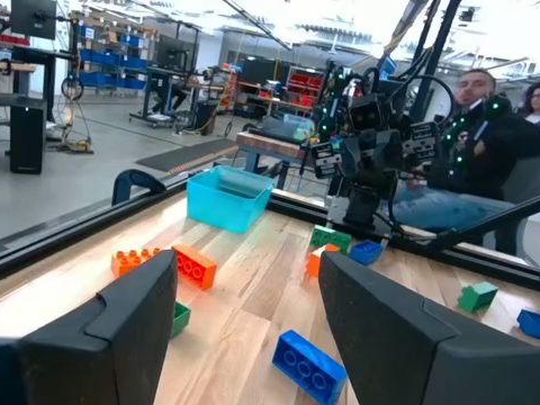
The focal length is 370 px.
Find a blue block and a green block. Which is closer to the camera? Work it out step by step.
Blue block: at (303, 361), depth ≈ 32.4 cm
Green block: at (478, 294), depth ≈ 51.4 cm
Comparison: 32.4 < 51.4
Closer to the camera: blue block
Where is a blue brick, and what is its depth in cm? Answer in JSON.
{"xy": [366, 252], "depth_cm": 61.0}
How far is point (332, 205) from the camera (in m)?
0.789
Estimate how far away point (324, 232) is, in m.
0.653
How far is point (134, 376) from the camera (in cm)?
6.7
